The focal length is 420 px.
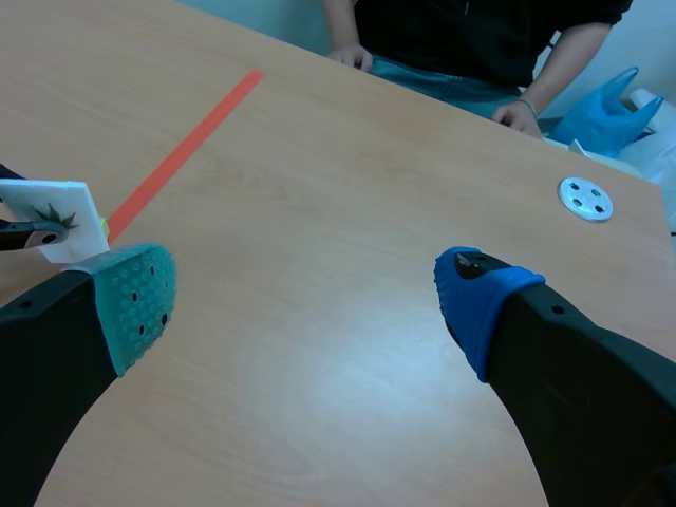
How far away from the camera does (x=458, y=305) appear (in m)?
0.114

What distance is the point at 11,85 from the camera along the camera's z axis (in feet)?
1.505

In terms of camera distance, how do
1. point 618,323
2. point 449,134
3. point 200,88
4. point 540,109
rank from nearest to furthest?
point 618,323 → point 200,88 → point 449,134 → point 540,109

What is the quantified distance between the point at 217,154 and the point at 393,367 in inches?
11.67

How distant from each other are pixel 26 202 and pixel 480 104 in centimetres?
82.5

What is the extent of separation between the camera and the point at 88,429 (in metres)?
0.289

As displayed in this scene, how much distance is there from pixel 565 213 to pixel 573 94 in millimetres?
1554

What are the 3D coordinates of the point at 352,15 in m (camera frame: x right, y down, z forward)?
(0.014, -0.454, 0.789)

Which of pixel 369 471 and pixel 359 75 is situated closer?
pixel 369 471

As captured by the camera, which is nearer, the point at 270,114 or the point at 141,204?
the point at 141,204

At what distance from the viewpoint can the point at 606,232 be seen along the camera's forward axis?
0.519 metres

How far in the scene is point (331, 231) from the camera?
43.1 centimetres

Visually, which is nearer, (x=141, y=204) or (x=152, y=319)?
(x=152, y=319)

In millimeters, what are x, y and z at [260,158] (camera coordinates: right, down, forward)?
(-96, -105, 470)

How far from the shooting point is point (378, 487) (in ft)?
0.995

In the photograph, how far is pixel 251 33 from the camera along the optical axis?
0.613 metres

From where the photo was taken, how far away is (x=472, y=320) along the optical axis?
107 millimetres

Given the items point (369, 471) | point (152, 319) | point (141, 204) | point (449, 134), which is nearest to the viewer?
point (152, 319)

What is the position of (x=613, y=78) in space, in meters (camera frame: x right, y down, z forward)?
(1.087, -0.700, 1.652)

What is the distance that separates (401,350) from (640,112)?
5.773 feet

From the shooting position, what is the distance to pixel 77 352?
91 millimetres

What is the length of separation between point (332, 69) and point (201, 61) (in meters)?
0.182

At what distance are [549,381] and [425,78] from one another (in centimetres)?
86.9
